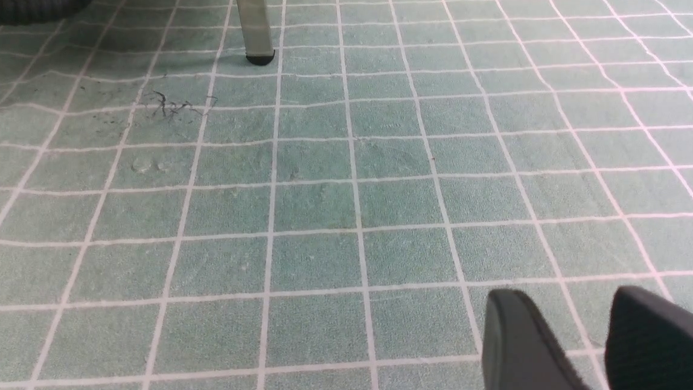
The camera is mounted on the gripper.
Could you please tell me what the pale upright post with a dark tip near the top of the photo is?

It looks like the leg of a piece of furniture, with a dark foot at its end.

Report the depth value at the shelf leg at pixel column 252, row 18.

Around 44.2 centimeters.

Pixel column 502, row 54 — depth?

Around 45.6 centimeters.

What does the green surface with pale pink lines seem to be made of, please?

Vinyl sheet or a similar flooring

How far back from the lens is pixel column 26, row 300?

Around 28.6 centimeters.

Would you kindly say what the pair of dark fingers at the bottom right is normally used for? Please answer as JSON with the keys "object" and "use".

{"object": "gripper fingers", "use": "grasping and holding objects"}

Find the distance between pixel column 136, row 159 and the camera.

Around 37.3 centimeters.

